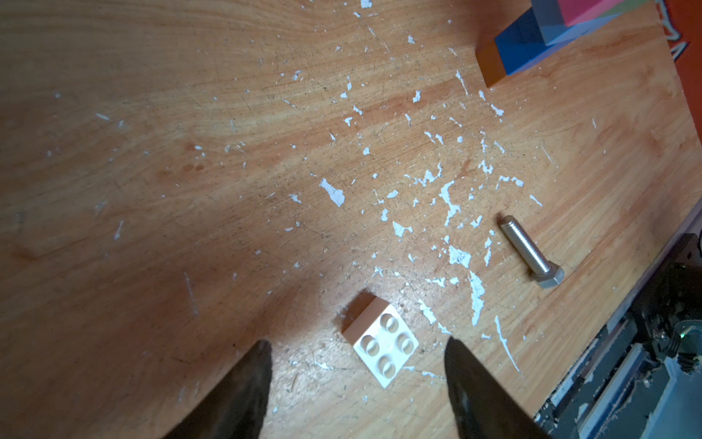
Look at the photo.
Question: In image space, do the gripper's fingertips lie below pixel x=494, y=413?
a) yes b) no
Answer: b) no

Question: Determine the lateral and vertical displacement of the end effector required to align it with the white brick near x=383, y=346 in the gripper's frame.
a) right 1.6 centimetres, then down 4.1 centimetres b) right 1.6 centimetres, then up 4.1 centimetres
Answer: a) right 1.6 centimetres, then down 4.1 centimetres

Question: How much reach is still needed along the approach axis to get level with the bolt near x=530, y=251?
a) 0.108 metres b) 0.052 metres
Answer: a) 0.108 metres

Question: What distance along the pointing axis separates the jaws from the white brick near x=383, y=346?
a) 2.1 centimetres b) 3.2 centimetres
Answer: b) 3.2 centimetres

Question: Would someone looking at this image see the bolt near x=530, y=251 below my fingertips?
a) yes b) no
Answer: b) no

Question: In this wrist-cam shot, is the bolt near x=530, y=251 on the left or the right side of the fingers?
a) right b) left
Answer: a) right

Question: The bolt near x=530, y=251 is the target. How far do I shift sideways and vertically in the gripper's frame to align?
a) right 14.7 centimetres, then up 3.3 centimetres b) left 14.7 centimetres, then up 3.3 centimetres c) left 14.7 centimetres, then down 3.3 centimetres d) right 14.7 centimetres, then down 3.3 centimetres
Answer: d) right 14.7 centimetres, then down 3.3 centimetres

